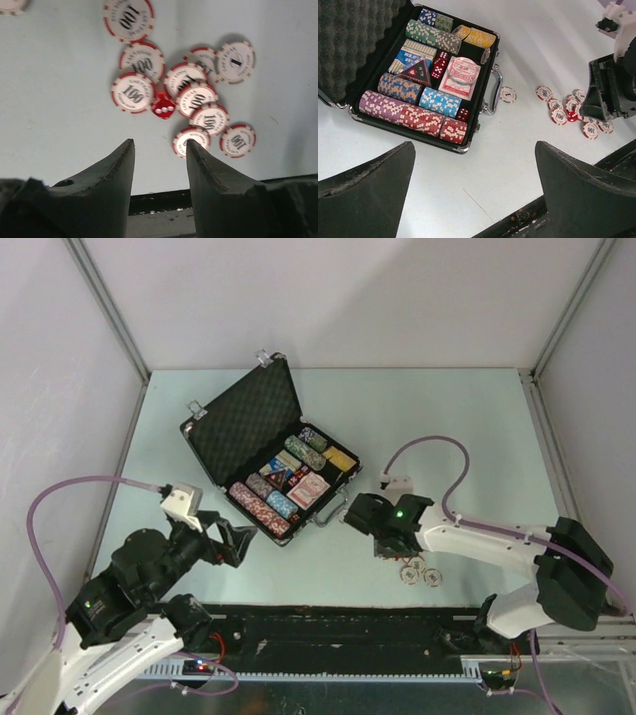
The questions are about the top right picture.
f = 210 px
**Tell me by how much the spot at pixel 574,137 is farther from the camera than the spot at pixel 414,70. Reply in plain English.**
Close to 6.6 cm.

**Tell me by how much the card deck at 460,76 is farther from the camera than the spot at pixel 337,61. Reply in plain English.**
Close to 10.8 cm.

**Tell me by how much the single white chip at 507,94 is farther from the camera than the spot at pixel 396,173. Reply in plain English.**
Close to 35.2 cm.

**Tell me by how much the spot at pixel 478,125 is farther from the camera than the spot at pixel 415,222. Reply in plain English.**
Close to 6.0 cm.

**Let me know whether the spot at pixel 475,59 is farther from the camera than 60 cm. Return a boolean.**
False

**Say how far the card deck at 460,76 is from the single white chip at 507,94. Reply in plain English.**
Somewhere around 11.3 cm.

